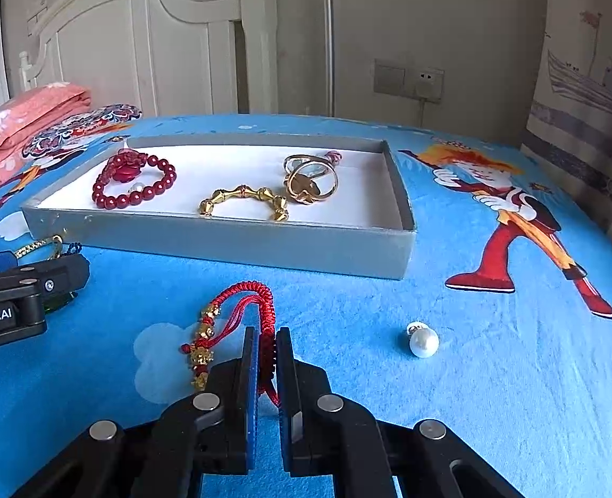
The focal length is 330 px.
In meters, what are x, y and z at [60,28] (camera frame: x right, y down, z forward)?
(-1.035, -1.006, 0.895)

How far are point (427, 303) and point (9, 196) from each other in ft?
1.60

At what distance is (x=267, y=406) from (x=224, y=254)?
0.10 meters

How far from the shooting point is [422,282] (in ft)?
0.61

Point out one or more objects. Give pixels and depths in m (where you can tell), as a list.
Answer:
- pearl earring [425,340]: 0.138 m
- red cord charm [267,313]

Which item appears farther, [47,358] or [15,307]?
[47,358]

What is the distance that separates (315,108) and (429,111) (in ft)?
1.02

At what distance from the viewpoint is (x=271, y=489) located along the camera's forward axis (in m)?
0.09

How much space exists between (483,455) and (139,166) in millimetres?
353

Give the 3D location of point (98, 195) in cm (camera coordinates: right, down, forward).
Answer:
(-18.6, -5.1, 25.1)

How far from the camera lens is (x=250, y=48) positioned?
29.54 inches

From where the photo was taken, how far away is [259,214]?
0.24 meters

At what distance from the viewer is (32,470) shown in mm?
74

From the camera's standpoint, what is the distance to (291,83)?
0.84 metres

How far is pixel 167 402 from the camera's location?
0.383 feet

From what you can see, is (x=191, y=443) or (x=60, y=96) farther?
(x=60, y=96)

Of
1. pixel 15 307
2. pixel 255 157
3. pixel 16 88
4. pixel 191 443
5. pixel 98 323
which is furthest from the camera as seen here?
pixel 16 88

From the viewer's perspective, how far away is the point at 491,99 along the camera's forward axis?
668 millimetres
